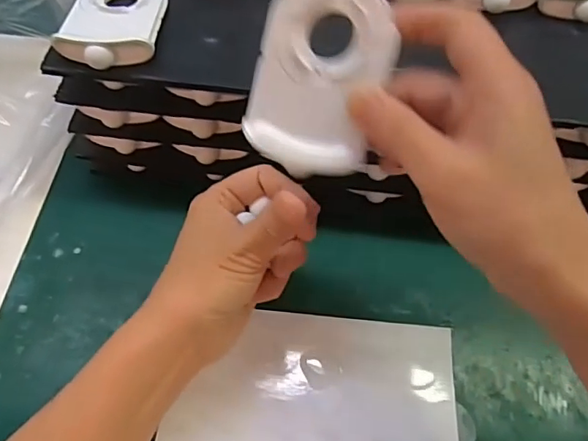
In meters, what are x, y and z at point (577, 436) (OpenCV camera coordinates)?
(0.164, 0.125, 0.317)

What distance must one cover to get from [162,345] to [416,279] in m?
0.183

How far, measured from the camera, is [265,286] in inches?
11.72

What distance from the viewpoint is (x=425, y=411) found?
322mm

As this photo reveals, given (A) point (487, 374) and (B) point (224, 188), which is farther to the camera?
(A) point (487, 374)

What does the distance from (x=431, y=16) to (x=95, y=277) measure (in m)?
0.268

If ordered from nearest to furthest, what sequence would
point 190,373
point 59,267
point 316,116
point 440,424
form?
point 316,116
point 190,373
point 440,424
point 59,267

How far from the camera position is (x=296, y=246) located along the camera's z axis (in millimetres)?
306

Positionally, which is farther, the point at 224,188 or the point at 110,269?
the point at 110,269

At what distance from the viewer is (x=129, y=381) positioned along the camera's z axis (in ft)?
0.849

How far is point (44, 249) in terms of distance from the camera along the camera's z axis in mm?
364

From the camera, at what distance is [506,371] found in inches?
13.32

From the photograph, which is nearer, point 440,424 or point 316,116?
point 316,116

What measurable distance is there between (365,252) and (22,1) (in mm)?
409

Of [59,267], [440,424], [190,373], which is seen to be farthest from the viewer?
[59,267]

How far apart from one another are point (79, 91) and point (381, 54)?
8.31 inches

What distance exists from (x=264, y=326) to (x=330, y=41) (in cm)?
19.1

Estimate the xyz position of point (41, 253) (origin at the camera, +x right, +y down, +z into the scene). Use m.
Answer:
(-0.176, 0.023, 0.363)

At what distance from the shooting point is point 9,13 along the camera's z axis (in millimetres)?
483

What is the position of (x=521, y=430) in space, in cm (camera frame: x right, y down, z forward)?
(13.4, 12.3, 32.2)

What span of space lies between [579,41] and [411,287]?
7.66 inches

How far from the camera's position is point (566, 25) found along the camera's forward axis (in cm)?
34.7

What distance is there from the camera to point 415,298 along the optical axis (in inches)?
14.24
